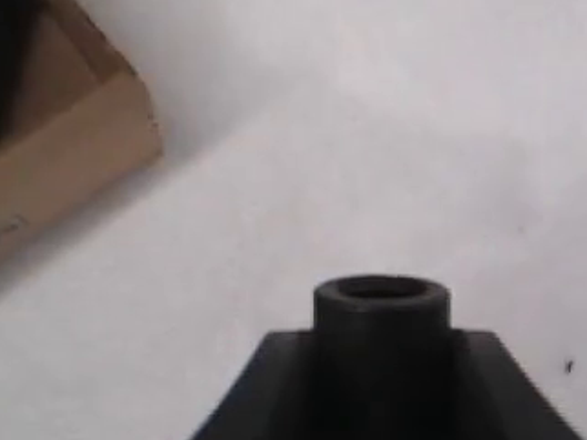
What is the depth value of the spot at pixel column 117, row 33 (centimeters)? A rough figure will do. 24 cm from the camera.
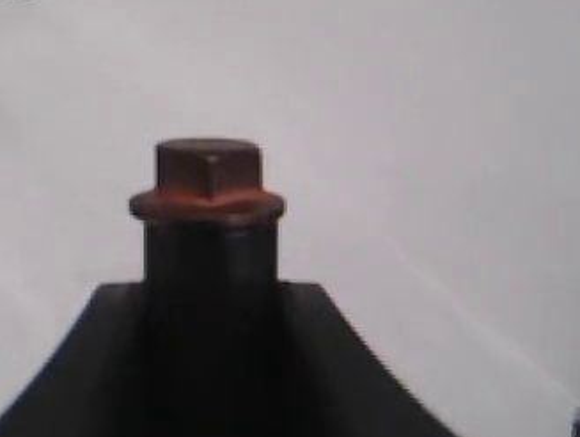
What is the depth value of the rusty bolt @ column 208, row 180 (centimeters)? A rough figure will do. 11 cm from the camera.
